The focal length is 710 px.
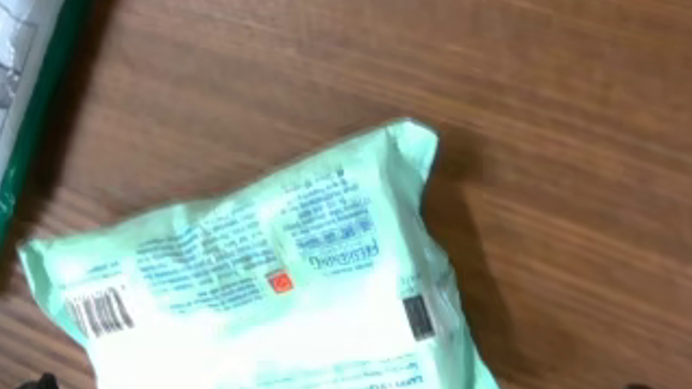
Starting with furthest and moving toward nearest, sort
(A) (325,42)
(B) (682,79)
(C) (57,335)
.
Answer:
(C) (57,335), (A) (325,42), (B) (682,79)

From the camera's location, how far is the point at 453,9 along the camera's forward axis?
0.176 m

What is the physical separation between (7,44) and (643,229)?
0.581ft

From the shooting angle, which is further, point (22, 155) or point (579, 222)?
point (22, 155)

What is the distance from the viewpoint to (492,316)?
0.190 meters

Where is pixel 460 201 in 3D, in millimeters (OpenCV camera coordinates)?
(30, 2, 186)

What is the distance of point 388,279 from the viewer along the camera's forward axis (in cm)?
16.7

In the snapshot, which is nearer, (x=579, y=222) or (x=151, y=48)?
(x=579, y=222)

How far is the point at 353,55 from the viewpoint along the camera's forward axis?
0.611 ft

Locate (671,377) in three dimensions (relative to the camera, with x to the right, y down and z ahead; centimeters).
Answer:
(8.1, 4.5, 17.9)

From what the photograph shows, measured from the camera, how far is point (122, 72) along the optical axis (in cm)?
20.9

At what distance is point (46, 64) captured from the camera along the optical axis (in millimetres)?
200

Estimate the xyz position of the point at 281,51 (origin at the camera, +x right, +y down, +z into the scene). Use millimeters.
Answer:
(-18, -40, 192)

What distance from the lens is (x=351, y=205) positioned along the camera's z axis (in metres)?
0.167

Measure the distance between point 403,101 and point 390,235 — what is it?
0.040 m

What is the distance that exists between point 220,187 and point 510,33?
0.303 feet

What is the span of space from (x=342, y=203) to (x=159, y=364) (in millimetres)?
74

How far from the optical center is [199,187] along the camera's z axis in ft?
0.687

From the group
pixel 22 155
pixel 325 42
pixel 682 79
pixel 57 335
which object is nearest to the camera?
pixel 682 79

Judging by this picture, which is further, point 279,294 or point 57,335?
point 57,335

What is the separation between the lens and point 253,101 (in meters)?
0.198

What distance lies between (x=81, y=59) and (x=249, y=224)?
83 mm

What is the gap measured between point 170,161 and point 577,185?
0.379 ft
